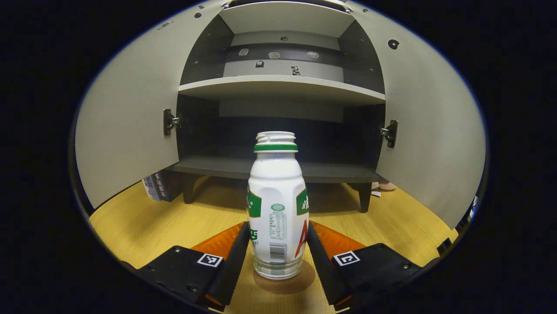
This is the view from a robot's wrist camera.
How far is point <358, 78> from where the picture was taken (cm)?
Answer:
Roughly 32.4 cm from the viewpoint.
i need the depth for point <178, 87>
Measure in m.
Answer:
It's roughly 0.207 m from the lens.
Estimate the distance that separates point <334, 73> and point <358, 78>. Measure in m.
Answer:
Estimated: 0.148 m.
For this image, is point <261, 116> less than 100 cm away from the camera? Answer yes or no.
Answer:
Yes.
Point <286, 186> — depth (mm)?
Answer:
It's 98 mm away.
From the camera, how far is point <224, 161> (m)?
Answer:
Maybe 0.287 m.
